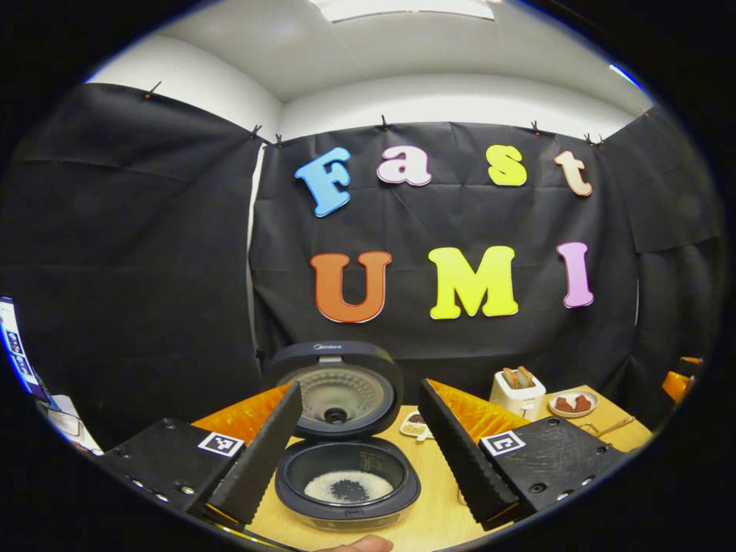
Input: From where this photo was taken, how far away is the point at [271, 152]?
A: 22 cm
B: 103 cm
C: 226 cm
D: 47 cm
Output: B
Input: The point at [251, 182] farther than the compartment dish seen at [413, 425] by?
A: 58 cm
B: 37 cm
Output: B
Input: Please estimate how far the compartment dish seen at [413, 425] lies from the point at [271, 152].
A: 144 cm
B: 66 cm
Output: A
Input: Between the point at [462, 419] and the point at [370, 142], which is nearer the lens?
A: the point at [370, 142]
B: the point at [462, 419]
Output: B
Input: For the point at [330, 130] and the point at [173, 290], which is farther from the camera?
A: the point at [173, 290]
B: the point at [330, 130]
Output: B
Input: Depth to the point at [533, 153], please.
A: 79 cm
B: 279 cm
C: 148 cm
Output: A
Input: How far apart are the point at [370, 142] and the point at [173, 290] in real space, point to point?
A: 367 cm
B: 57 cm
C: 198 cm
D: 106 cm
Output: D
